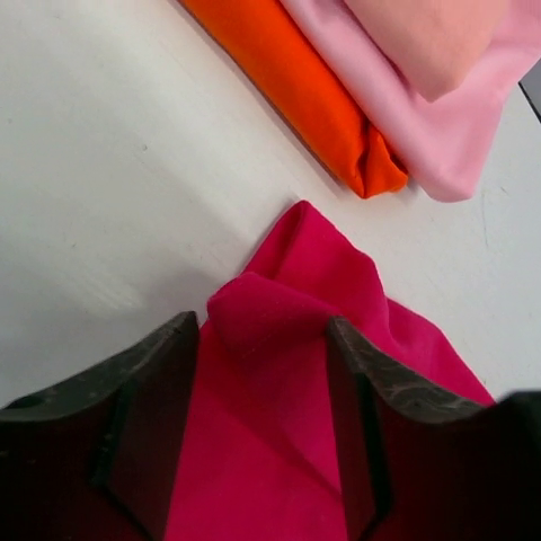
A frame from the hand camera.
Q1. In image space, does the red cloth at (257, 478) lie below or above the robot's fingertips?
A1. Below

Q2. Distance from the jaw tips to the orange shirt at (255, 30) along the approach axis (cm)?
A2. Approx. 10.5 centimetres

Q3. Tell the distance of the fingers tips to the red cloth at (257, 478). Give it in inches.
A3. Approx. 2.8 inches

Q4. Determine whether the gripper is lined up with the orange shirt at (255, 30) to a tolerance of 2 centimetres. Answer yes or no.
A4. No

